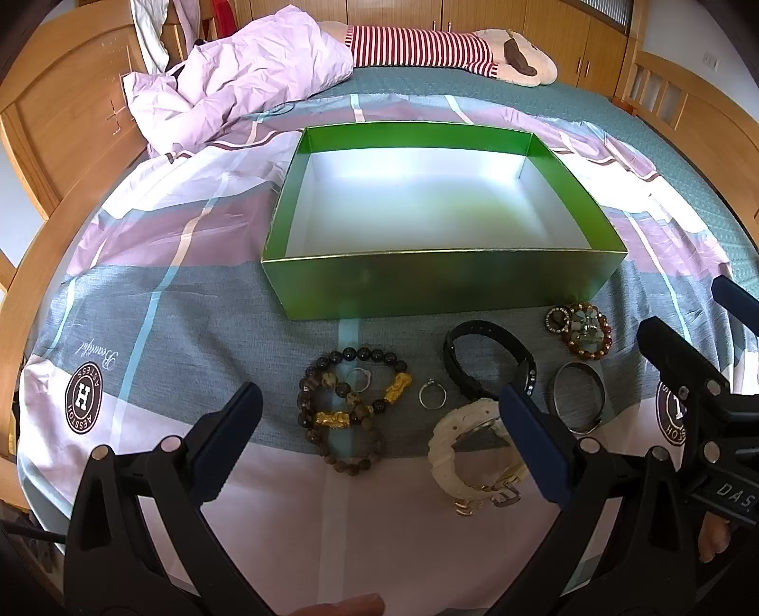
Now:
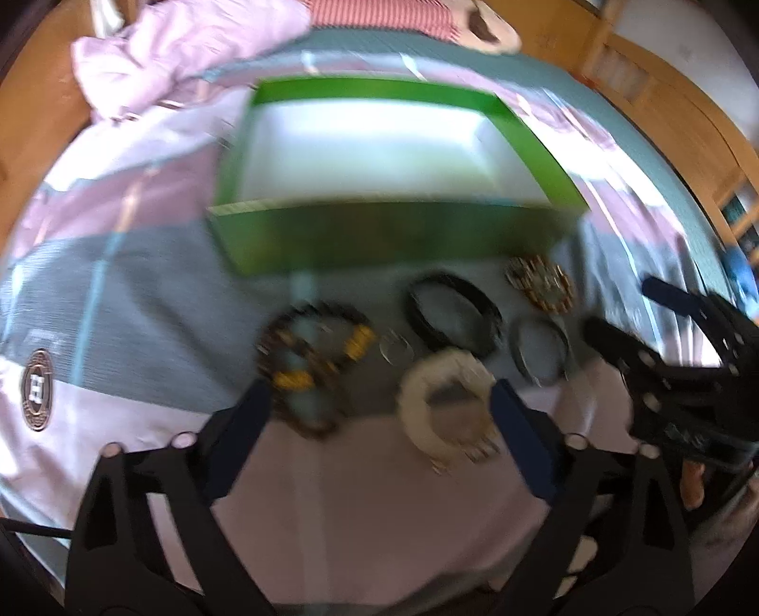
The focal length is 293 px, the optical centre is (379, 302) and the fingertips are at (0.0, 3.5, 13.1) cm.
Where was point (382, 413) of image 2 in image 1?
[415, 455]
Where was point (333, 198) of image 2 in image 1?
[378, 247]
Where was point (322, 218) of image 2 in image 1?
[367, 268]
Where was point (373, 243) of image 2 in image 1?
[414, 293]
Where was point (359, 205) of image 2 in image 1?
[402, 255]
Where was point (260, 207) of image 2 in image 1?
[307, 256]
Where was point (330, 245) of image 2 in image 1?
[374, 294]
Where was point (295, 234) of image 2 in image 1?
[342, 282]
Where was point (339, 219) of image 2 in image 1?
[382, 270]
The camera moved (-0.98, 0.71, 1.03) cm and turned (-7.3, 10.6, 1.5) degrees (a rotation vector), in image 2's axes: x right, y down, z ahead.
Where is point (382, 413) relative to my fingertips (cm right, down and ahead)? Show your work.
Match in image 1: (415, 455)
Lens distortion: too large to triangulate
Depth ≈ 17.2 cm
Right of the camera ≈ 0.2 cm
Down from the camera ≈ 6.9 cm
From the fingertips = (right, down, depth) - fingertips = (0.2, 6.9, 17.2) - (0.0, 3.5, 13.1) = (0.2, 3.4, 4.1) cm
If I closed now, would that point be between the fingertips? no
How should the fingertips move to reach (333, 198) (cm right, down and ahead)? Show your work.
Match in image 1: (378, 247)
Lens distortion: too large to triangulate
Depth ≈ 14.7 cm
Right of the camera ≈ -2.4 cm
Down from the camera ≈ -5.5 cm
From the fingertips = (right, down, depth) - fingertips = (-2.4, -5.5, 14.7) - (0.0, 3.5, 13.1) = (-2.4, -9.0, 1.6) cm
If I closed now, would that point be between the fingertips? no
